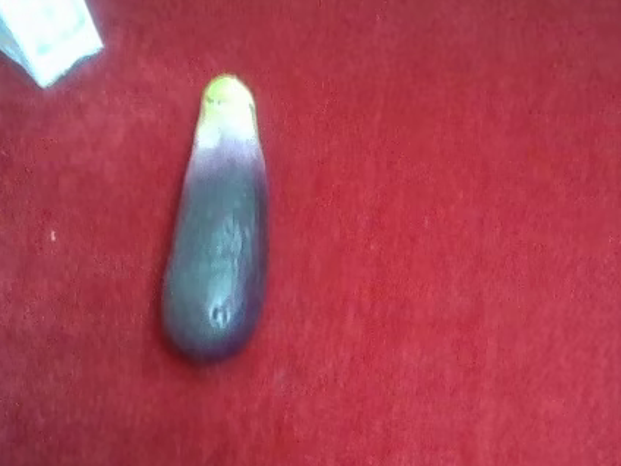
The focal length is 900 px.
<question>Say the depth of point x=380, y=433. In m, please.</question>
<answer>0.370 meters</answer>
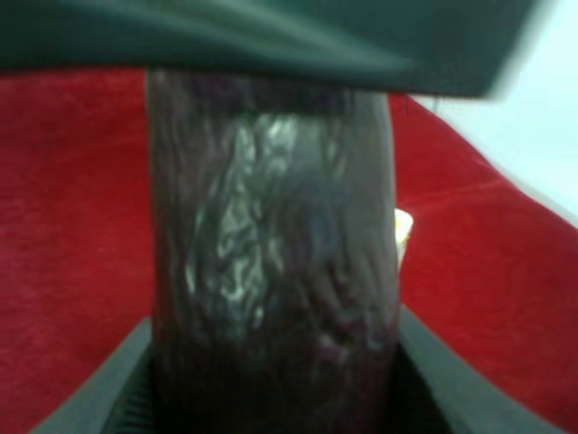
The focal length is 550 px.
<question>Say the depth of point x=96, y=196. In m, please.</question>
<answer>0.459 meters</answer>
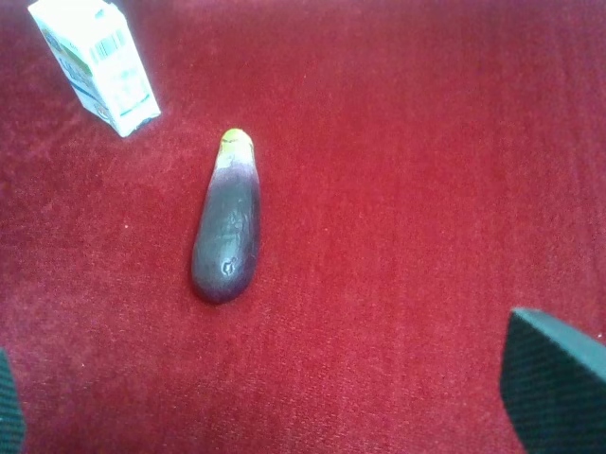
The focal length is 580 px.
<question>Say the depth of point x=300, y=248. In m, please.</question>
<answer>0.421 meters</answer>
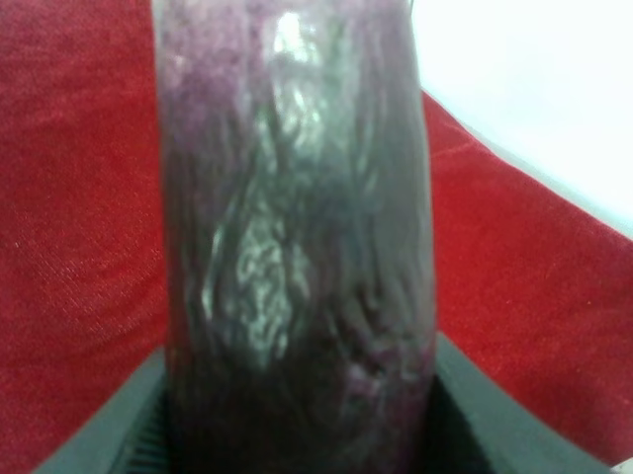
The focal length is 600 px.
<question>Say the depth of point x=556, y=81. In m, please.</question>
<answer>0.436 meters</answer>
